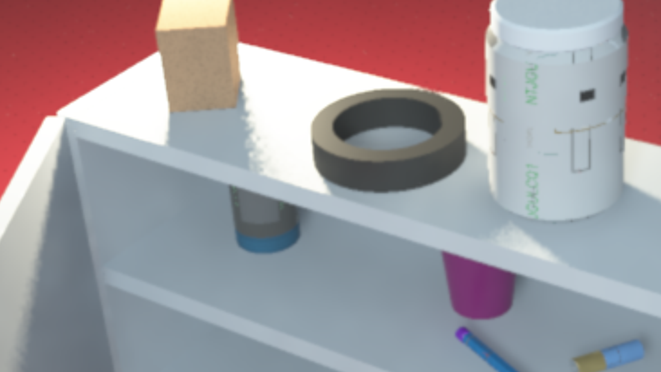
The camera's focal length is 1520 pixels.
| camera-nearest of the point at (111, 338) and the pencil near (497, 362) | the pencil near (497, 362) |
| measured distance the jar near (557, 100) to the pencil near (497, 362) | 21.8 cm |
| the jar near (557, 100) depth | 90.7 cm |
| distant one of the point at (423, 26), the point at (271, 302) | the point at (423, 26) |
